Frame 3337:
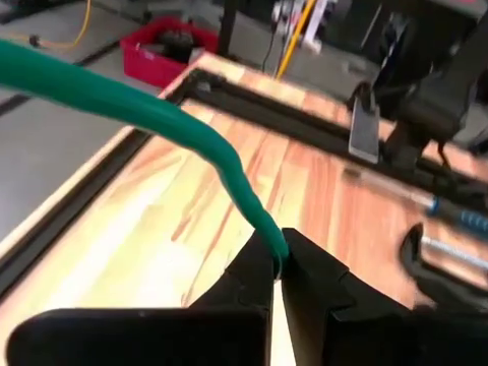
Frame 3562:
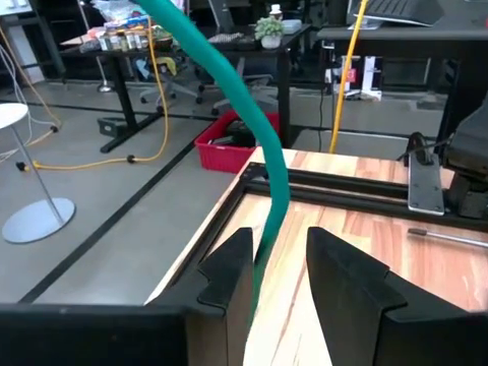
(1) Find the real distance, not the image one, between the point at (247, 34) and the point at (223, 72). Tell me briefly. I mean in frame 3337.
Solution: 265.9 cm or so.
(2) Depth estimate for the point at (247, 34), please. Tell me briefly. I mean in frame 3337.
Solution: Maybe 303.1 cm.
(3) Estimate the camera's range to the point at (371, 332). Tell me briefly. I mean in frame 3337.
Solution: 4.3 cm, roughly.
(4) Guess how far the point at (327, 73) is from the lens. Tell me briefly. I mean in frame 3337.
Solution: Depth: 284.1 cm.
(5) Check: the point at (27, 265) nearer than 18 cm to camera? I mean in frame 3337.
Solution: No.
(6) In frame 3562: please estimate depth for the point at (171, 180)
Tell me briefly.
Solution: That's 218.0 cm.
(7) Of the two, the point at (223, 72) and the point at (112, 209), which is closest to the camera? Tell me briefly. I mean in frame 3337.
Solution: Going with the point at (112, 209).
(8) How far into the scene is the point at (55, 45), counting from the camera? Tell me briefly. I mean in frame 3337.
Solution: I'd say 205.7 cm.
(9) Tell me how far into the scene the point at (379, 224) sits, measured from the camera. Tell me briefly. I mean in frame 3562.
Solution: Looks like 52.8 cm.
